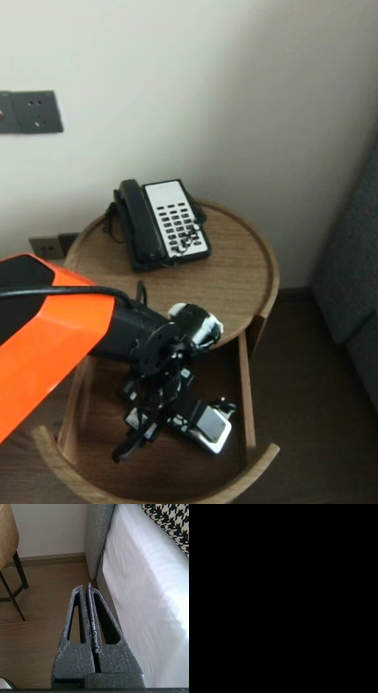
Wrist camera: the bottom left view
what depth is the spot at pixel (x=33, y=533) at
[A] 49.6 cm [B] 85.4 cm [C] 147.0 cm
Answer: B
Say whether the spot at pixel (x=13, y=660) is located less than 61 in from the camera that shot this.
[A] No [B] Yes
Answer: B
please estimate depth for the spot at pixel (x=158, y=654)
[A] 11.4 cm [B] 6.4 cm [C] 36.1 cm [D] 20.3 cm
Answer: C
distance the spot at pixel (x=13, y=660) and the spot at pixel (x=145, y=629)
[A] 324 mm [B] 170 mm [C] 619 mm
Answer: C
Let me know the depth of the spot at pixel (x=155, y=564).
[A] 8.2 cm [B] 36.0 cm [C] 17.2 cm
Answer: B
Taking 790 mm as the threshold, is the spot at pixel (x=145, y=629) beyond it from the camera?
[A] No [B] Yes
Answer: A
